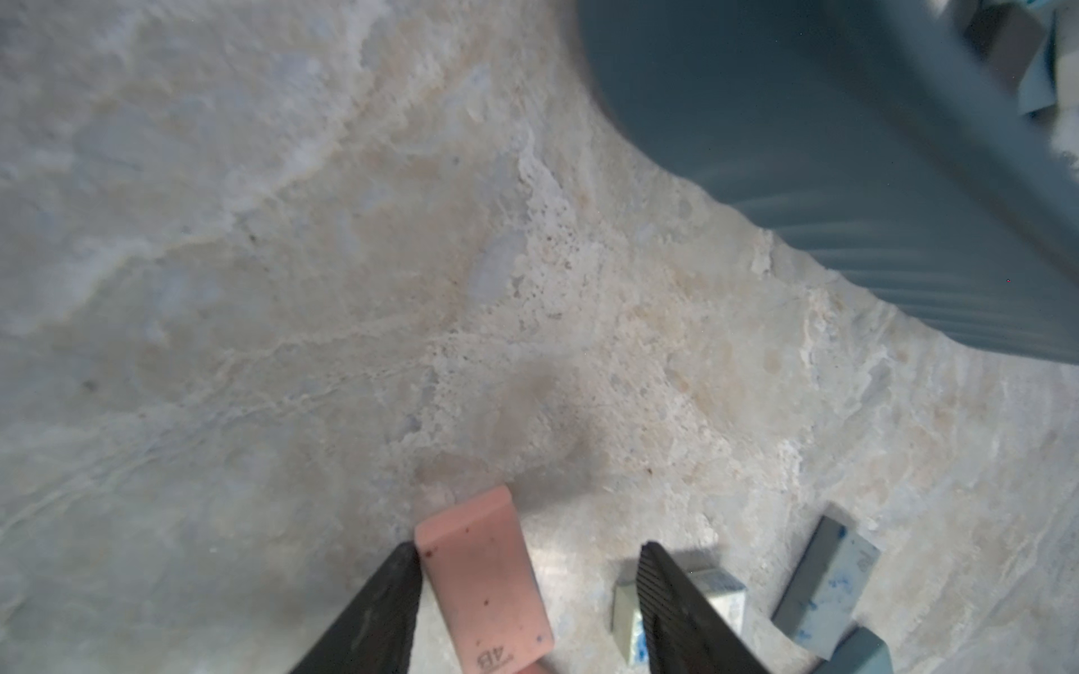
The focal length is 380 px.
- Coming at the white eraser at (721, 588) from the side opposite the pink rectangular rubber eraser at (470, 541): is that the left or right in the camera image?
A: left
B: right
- B
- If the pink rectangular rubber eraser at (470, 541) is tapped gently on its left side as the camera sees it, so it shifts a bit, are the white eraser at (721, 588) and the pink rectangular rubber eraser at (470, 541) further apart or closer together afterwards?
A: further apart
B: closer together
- B
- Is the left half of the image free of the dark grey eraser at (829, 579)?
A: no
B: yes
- B
